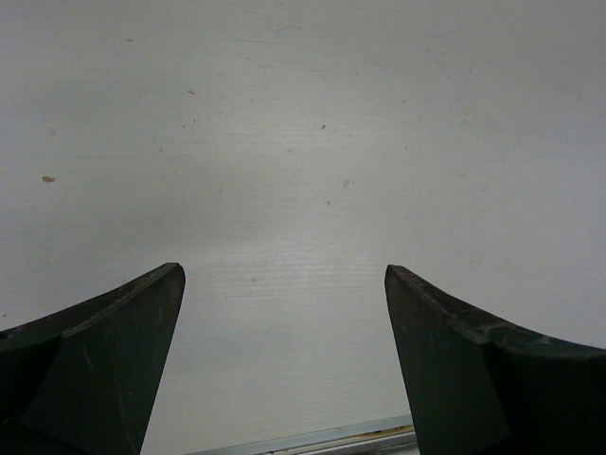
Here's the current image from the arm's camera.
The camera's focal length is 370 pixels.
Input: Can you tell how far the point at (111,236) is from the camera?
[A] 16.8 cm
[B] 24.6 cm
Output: B
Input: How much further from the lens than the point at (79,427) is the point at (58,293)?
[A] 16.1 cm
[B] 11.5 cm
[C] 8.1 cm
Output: A
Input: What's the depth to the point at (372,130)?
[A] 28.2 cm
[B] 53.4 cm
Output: A
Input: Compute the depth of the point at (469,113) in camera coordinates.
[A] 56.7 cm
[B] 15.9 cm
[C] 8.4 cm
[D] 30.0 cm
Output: D
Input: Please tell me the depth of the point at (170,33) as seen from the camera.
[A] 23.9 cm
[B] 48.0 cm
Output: A
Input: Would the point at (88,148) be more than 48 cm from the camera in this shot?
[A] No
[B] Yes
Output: A
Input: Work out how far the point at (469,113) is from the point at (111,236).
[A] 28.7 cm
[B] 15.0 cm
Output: A
